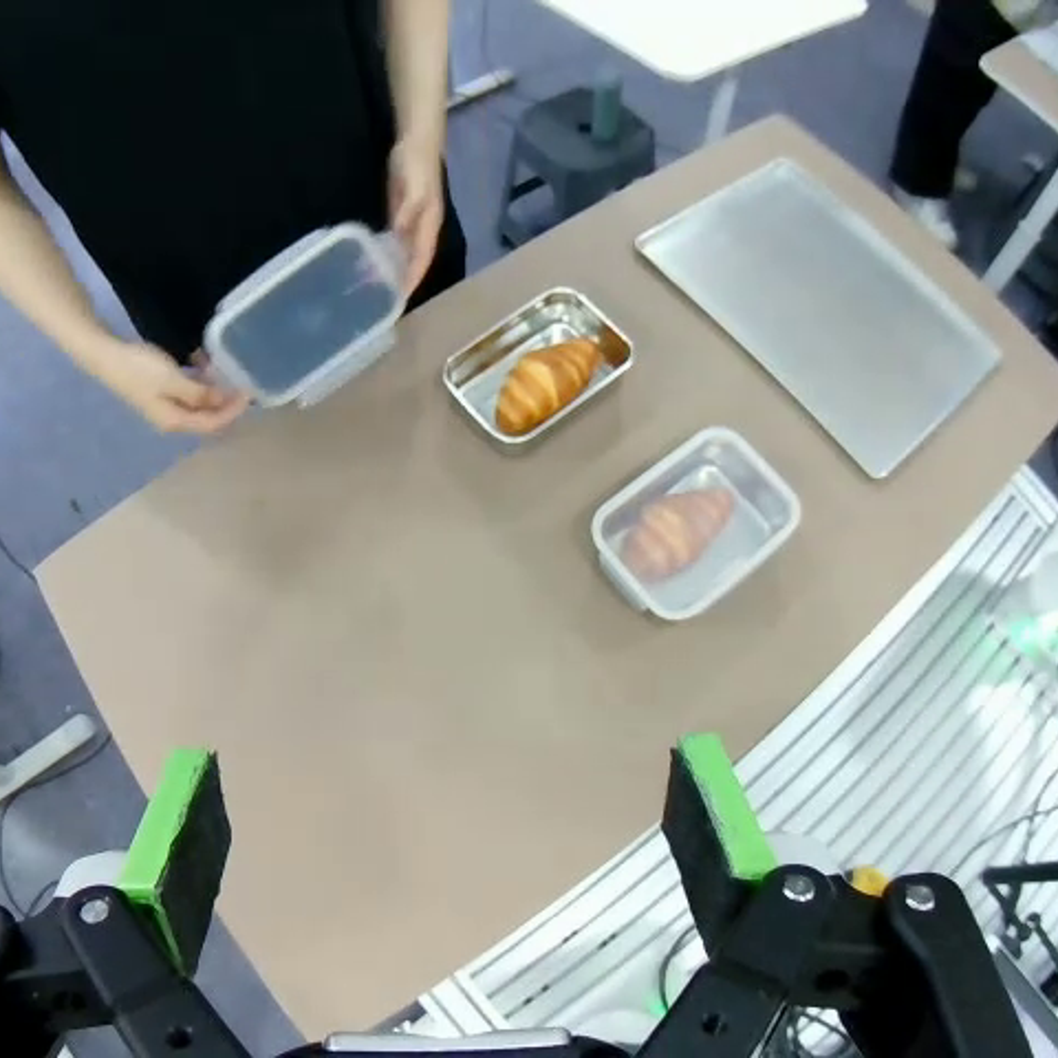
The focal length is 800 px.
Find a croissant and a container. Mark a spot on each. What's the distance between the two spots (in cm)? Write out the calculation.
Croissant: pixel (552, 375), depth ≈ 80.6 cm
Container: pixel (715, 461), depth ≈ 78.7 cm
Offset across the image ≈ 18.9 cm
Depth offset = 80.6 - 78.7 = 1.9 cm
Total distance = √(offset across the image² + depth offset²) = √(18.9² + 1.9²) = 19.0 cm
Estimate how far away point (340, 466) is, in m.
0.837
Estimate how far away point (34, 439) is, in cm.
193.0
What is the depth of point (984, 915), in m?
0.729
